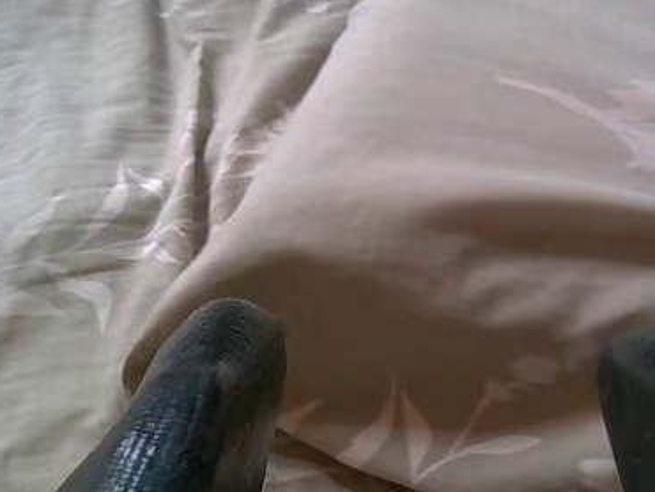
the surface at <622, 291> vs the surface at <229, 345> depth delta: 14.5 centimetres
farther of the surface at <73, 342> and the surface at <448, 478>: the surface at <73, 342>
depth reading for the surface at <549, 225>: 24.1 centimetres
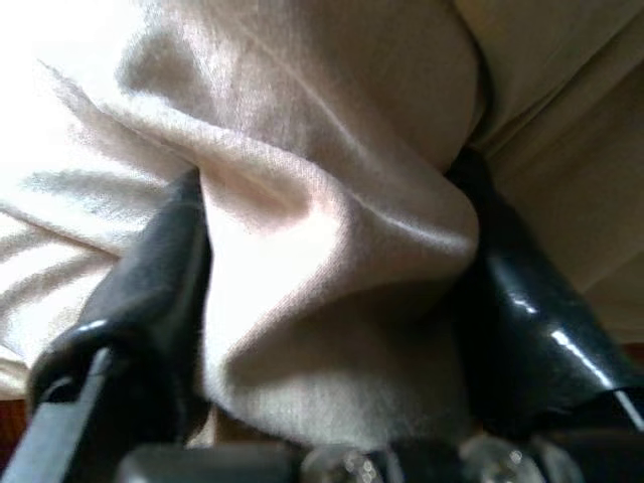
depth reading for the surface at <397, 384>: 5.8 centimetres
